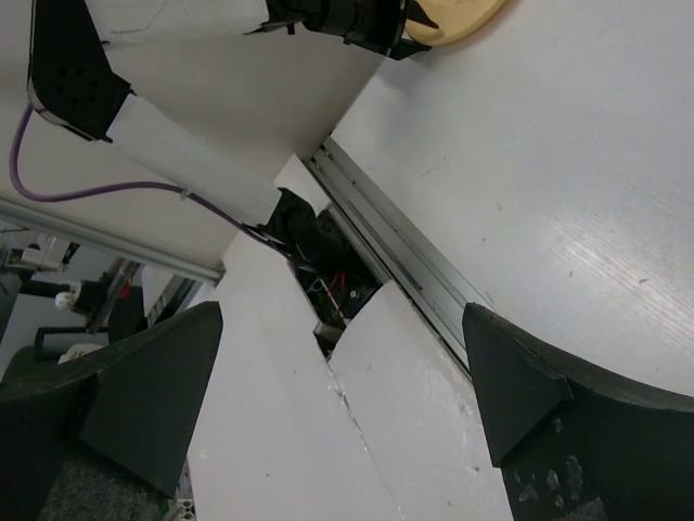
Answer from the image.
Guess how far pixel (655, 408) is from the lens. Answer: 6 cm.
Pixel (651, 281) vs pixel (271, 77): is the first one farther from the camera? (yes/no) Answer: No.
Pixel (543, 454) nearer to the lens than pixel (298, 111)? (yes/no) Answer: Yes.
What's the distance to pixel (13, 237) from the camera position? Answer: 81 cm.
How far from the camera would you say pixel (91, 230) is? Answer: 72 cm.
